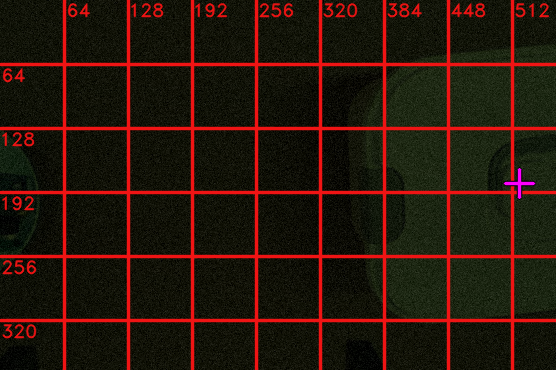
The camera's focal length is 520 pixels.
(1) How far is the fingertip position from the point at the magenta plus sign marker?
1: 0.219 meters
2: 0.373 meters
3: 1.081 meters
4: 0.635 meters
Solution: 2
